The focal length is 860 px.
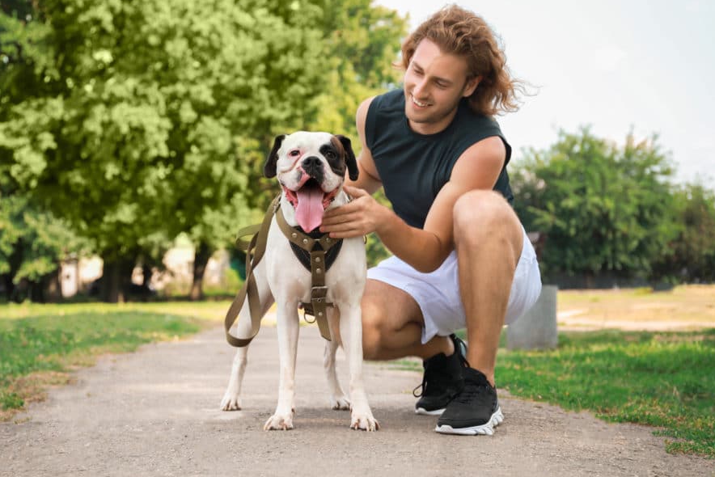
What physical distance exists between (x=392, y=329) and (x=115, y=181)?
1812 cm

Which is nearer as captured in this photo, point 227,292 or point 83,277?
point 227,292

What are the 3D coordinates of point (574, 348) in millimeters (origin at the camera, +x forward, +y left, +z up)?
(9816, -2467, -1255)

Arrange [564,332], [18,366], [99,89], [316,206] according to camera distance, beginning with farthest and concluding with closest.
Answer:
[99,89] > [564,332] > [18,366] > [316,206]

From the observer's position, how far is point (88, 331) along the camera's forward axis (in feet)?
37.6

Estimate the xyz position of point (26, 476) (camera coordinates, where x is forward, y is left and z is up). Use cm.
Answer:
(325, 126, -91)

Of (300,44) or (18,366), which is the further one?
(300,44)

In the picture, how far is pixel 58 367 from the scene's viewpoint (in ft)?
23.7

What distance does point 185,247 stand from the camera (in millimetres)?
46377

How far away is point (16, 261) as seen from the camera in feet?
76.5

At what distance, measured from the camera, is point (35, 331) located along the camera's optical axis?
426 inches

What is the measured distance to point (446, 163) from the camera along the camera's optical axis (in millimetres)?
4632

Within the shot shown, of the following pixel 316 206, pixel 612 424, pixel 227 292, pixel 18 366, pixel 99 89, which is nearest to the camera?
pixel 316 206

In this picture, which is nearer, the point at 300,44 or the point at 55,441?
the point at 55,441

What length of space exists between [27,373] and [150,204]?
15931 millimetres

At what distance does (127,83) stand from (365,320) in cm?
1725

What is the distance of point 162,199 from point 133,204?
2.66 ft

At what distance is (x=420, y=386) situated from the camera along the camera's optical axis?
527 centimetres

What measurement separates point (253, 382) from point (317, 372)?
100 centimetres

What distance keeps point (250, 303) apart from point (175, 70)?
17.4 m

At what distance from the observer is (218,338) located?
1185 cm

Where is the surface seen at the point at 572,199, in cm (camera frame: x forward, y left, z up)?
(4338, -1077, 197)

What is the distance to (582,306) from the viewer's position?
2346 cm
